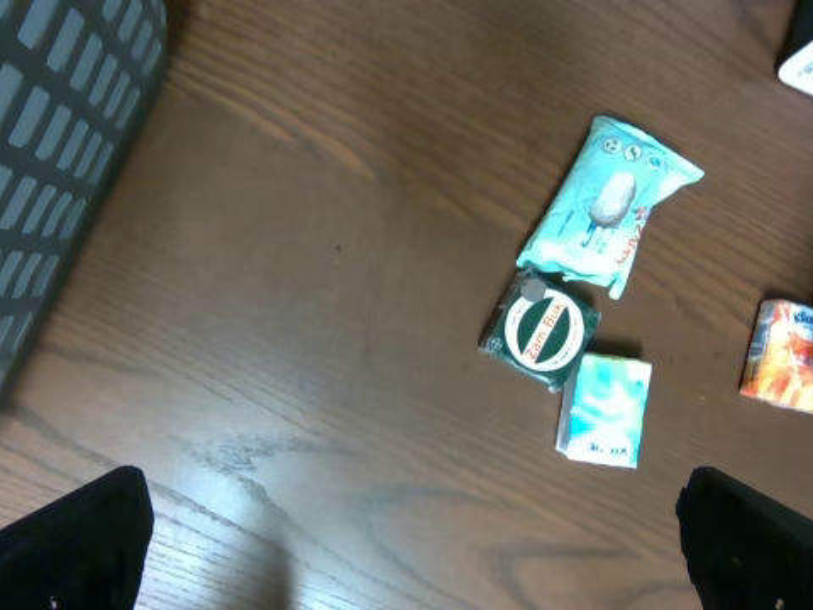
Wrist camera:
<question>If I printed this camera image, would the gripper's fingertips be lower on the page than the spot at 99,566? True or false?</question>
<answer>False.</answer>
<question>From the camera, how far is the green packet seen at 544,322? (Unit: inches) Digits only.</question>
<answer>14.9</answer>
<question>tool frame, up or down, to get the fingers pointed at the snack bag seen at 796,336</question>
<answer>down</answer>
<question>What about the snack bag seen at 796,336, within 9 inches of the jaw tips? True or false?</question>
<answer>False.</answer>
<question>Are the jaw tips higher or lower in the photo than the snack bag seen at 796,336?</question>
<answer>Lower.</answer>
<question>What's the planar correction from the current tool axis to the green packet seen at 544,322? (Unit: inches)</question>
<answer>3.6 to the right, 4.1 down</answer>
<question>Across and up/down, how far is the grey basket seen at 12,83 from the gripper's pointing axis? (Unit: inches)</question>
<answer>6.1 to the left, 2.2 up</answer>
